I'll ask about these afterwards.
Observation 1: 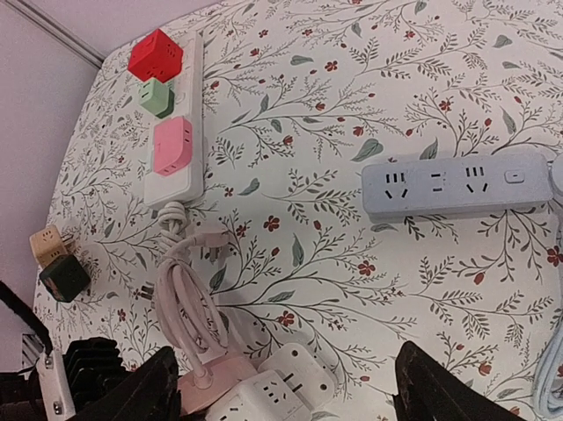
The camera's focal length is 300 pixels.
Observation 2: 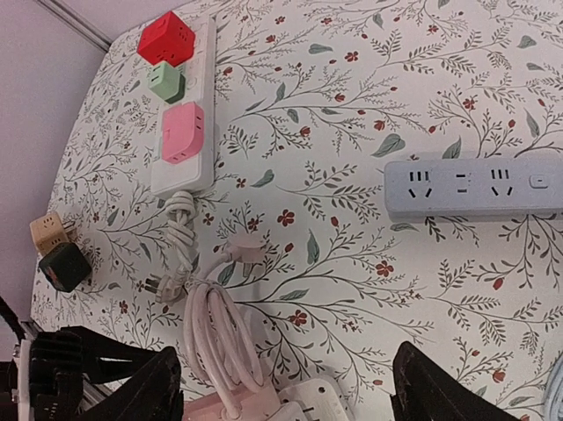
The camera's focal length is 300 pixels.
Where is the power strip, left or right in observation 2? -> left
